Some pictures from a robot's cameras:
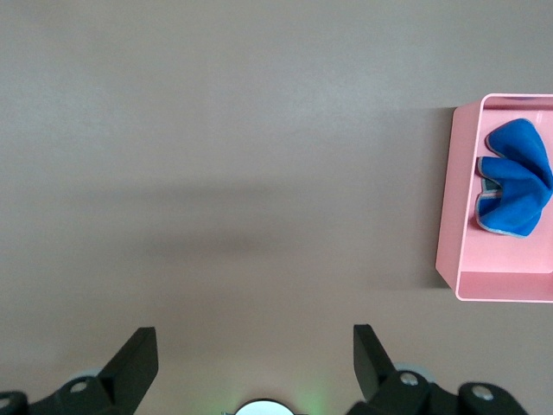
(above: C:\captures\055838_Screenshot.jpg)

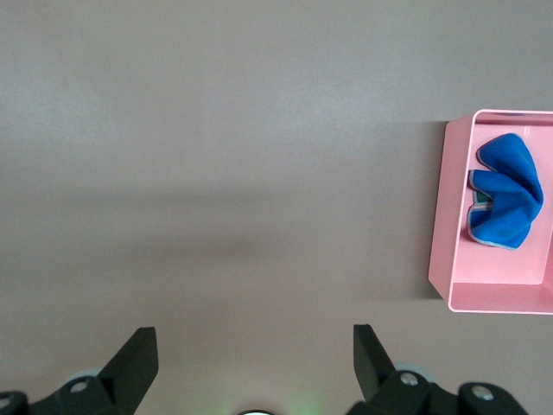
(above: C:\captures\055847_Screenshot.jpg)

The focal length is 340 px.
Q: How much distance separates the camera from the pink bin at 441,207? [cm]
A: That's 58.8 centimetres.
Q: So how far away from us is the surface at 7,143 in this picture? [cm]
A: Estimated at 60.3 centimetres.
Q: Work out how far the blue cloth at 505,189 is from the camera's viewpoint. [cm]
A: Around 54.3 centimetres.
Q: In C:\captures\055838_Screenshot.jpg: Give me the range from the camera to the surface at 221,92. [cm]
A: 57.8 centimetres or so.
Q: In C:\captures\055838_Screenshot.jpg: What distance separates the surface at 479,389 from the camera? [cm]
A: Looks like 9.6 centimetres.
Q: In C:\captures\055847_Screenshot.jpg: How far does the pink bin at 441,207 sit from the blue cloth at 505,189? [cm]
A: Best guess: 10.0 centimetres.
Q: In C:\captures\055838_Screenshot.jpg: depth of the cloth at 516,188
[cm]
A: Looks like 53.6 centimetres.
